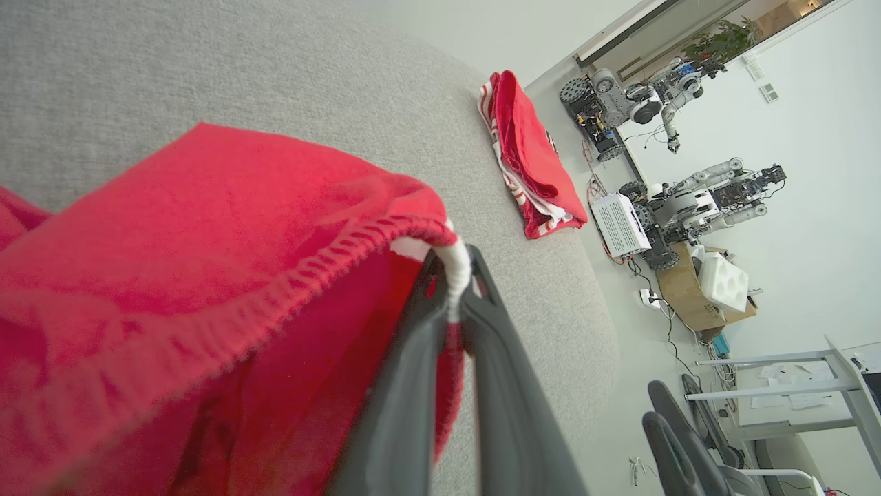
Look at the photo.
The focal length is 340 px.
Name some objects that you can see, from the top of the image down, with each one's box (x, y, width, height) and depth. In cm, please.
1. green potted plant: [683, 17, 78, 46], 319.0 cm
2. wheeled robot: [560, 57, 165, 104], 248.8 cm
3. wheeled robot: [619, 158, 167, 112], 220.5 cm
4. white perforated box: [591, 194, 59, 64], 180.4 cm
5. cardboard box: [657, 242, 100, 100], 224.3 cm
6. white perforated box: [699, 252, 49, 61], 221.8 cm
7. white power strip: [639, 289, 22, 21], 203.2 cm

